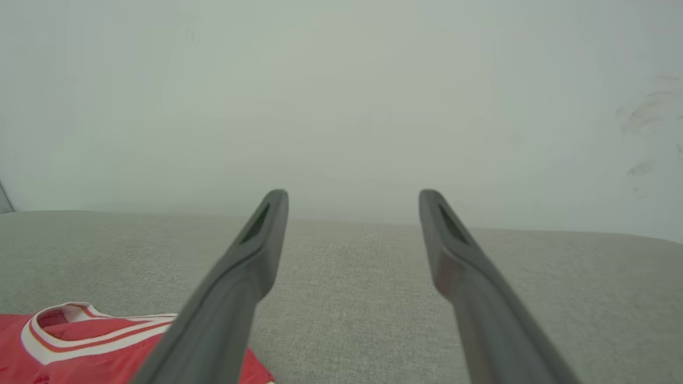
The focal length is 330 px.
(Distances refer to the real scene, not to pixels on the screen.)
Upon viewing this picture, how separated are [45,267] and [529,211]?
2.332 ft

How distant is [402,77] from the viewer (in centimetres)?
53.1

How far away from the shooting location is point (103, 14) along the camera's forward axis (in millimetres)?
593

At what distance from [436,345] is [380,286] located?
78 mm

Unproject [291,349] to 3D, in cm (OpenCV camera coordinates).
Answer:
(-3.8, 12.1, 25.6)

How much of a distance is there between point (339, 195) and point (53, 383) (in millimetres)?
490

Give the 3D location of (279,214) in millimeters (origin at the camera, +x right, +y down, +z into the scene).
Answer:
(-19, 7, 101)

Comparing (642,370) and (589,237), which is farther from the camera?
(589,237)

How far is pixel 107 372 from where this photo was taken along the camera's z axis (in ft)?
0.662

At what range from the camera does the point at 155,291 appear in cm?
32.8

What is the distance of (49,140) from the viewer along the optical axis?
29.20 inches

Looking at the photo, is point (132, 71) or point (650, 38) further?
point (132, 71)

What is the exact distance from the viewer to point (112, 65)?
0.631 meters

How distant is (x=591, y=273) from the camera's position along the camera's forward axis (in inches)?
12.68

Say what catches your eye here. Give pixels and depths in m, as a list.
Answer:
- collar (75, 333): 0.237 m

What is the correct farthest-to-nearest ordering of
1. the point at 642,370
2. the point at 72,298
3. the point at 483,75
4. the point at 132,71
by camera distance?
the point at 132,71 → the point at 483,75 → the point at 72,298 → the point at 642,370

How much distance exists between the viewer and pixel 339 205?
2.141 ft

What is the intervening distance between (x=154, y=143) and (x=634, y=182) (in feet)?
2.940
